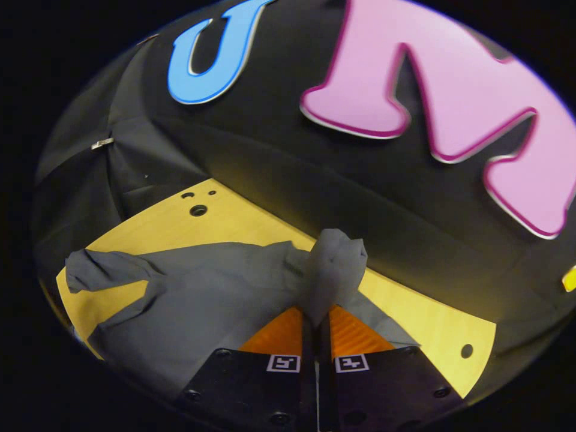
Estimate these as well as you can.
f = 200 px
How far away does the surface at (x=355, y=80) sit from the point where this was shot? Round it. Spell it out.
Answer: six inches
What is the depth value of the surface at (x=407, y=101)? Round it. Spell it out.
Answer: five inches
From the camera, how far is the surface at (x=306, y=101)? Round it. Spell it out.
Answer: eight inches
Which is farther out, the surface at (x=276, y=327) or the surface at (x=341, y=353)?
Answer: the surface at (x=276, y=327)
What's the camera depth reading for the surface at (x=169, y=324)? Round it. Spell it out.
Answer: ten inches
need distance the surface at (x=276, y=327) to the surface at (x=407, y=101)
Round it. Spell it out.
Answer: nine inches
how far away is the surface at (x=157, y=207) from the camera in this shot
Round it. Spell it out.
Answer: twenty-one inches
